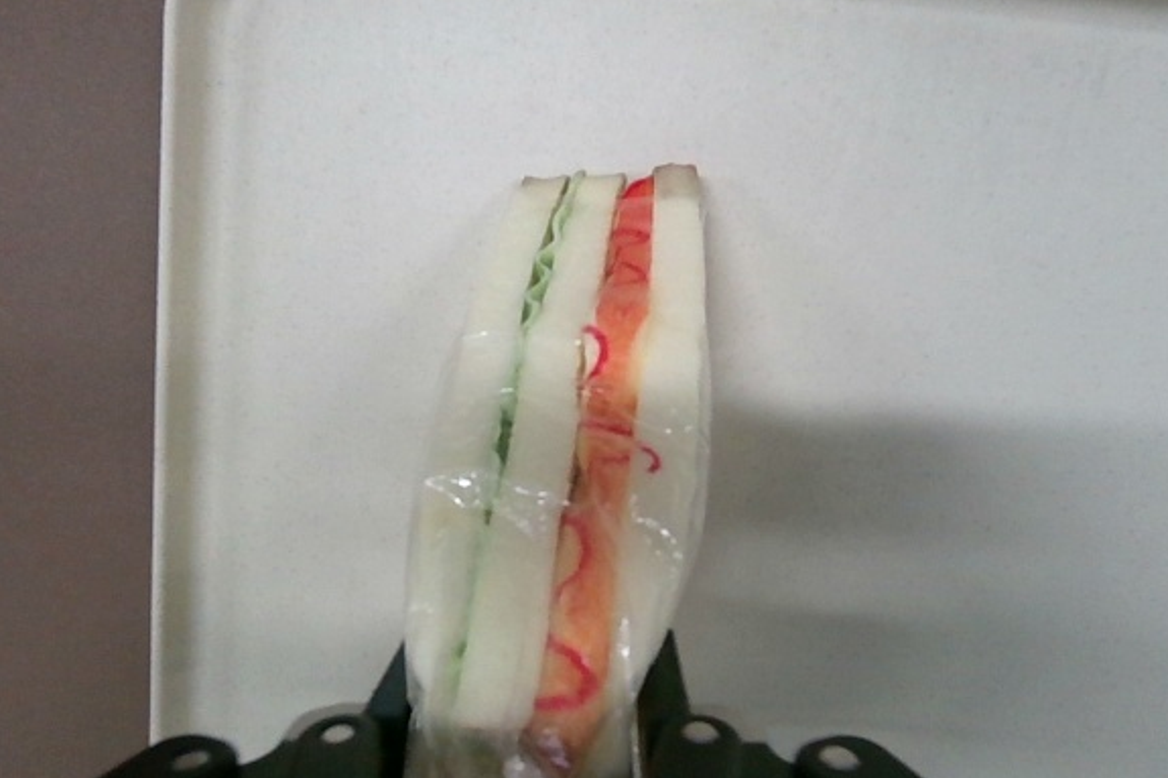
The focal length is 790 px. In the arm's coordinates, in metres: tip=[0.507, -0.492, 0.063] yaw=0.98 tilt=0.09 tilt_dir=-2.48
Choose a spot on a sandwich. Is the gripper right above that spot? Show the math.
Sandwich: at (557, 506)
Spot straight below the gripper: (544, 667)
Gap right in the picture ≈ 0.006 m
Gap up in the picture ≈ 0.039 m
Picture right, in the arm's axes = (cos(yaw), sin(yaw)) = (cos(0.98), sin(0.98)) = (0.557, 0.830)
Picture up, in the arm's axes = (-sin(yaw), cos(yaw)) = (-0.830, 0.557)
Move = gap right * picture right + gap up * picture up = 0.006 * (0.557, 0.830) + 0.039 * (-0.830, 0.557) = (-0.029, 0.027) m
Target = tip + move = (0.507, -0.492) + (-0.029, 0.027) = (0.478, -0.465) m
Distance to move = sqrt((-0.029)^2 + 0.027^2) = 0.040 m
Lined up (within 0.02 m)? 0.040 >= 0.02, so no
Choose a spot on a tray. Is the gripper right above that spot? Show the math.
Tray: at (961, 222)
Spot straight below the gripper: (544, 667)
Gap right in the picture ≈ 0.100 m
Gap up in the picture ≈ 0.095 m
Picture right, in the arm's axes = (cos(yaw), sin(yaw)) = (cos(0.98), sin(0.98)) = (0.557, 0.830)
Picture up, in the arm's axes = (-sin(yaw), cos(yaw)) = (-0.830, 0.557)
Move = gap right * picture right + gap up * picture up = 0.100 * (0.557, 0.830) + 0.095 * (-0.830, 0.557) = (-0.023, 0.136) m
Target = tip + move = (0.507, -0.492) + (-0.023, 0.136) = (0.484, -0.356) m
Distance to move = sqrt((-0.023)^2 + 0.136^2) = 0.138 m
Lined up (within 0.02 m)? 0.138 >= 0.02, so no
